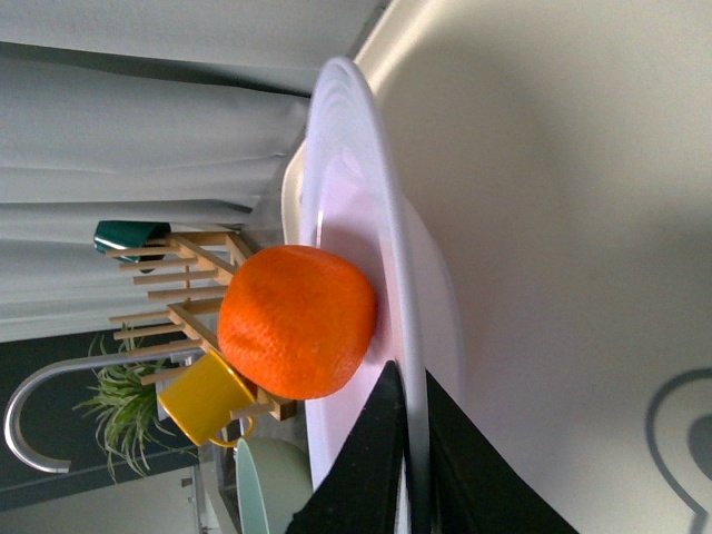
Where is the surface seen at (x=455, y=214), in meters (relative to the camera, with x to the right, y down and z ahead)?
(0.037, -0.022, 0.166)

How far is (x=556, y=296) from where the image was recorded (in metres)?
0.127

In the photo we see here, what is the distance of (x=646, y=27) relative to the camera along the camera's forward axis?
0.323 feet

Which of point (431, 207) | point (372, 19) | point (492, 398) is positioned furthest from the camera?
point (372, 19)

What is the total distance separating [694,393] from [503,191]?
76 mm

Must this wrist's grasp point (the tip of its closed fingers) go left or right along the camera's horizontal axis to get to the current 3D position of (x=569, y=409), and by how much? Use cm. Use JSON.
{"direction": "right", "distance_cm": 5.3}

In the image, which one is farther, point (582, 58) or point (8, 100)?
point (8, 100)

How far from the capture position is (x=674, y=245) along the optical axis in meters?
0.096

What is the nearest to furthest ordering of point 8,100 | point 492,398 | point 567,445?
point 567,445 → point 492,398 → point 8,100

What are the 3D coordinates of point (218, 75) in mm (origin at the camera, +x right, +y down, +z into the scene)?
(-90, -129, 287)

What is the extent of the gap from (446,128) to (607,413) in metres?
0.110

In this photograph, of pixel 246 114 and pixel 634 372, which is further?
pixel 246 114

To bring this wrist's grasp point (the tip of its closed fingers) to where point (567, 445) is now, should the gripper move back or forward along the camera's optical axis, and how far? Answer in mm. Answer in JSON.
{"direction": "forward", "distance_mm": 26}

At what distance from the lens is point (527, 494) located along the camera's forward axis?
62 millimetres

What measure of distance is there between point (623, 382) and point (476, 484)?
0.218 ft

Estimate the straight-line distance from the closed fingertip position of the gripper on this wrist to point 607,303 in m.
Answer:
0.059

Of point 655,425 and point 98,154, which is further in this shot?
point 98,154

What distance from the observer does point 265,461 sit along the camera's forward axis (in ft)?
1.052

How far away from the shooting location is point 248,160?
383mm

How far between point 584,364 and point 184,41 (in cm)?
22.6

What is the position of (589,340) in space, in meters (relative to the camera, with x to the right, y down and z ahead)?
(0.062, 0.018, 0.118)

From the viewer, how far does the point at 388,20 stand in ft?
0.623

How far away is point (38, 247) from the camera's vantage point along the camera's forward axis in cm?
63.5

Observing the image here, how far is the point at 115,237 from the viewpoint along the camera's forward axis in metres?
0.527

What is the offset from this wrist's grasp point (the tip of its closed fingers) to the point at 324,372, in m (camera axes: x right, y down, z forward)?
(-0.019, 0.012, 0.052)

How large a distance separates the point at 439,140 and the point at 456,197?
0.081 feet

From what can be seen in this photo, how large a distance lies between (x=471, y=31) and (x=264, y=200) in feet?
1.126
